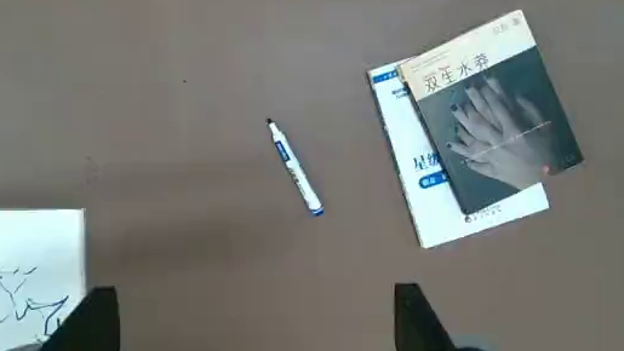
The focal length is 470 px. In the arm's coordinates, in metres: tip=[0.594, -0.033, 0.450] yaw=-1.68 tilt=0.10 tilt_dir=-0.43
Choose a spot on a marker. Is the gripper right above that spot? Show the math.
Marker: pixel (286, 151)
Going straight down, the gripper lands at: (269, 159)
Offset right in the image ≈ 0.021 m
Offset up in the image ≈ 0.009 m
Image right, in the arm's axes = (cos(yaw), sin(yaw)) = (cos(-1.68), sin(-1.68)) = (-0.109, -0.994)
Image up, in the arm's axes = (-sin(yaw), cos(yaw)) = (0.994, -0.109)
Move = offset right × image right + offset up × image up = 0.021 × (-0.109, -0.994) + 0.009 × (0.994, -0.109) = (0.007, -0.022) m
Goal = tip + move = (0.594, -0.033) + (0.007, -0.022) = (0.601, -0.055) m
Length of the move = √(0.007² + (-0.022)²) = 0.023 m
Lined up (within 0.02 m)? 0.023 ≥ 0.02, so no
